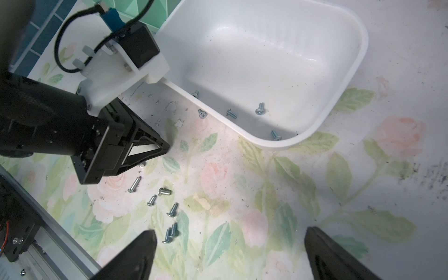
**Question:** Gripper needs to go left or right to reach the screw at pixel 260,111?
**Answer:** Right

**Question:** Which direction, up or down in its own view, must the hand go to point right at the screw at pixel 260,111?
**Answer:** Up

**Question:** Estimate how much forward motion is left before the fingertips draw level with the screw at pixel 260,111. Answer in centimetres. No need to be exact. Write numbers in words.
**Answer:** Sixteen centimetres

